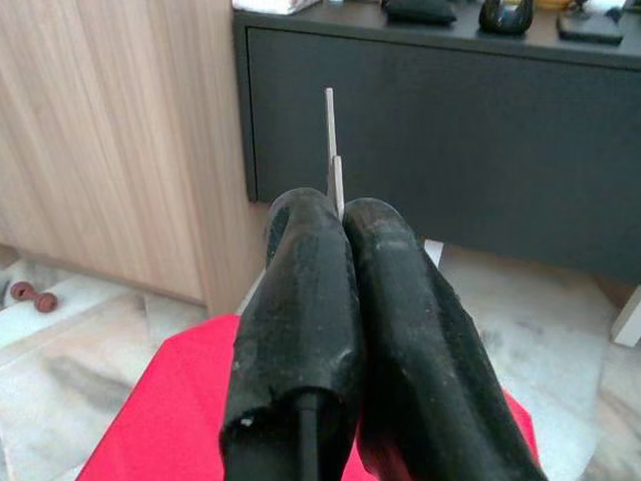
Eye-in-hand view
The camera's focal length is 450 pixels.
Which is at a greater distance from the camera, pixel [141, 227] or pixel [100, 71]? Pixel [141, 227]
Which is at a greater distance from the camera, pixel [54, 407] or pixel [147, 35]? Pixel [54, 407]
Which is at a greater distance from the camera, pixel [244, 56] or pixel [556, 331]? Pixel [556, 331]
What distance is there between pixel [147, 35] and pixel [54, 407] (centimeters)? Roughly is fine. 62cm
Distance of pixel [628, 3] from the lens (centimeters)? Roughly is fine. 74cm
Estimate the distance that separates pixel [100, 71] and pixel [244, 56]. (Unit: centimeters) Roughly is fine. 21cm
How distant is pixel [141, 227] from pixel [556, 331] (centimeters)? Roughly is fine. 83cm
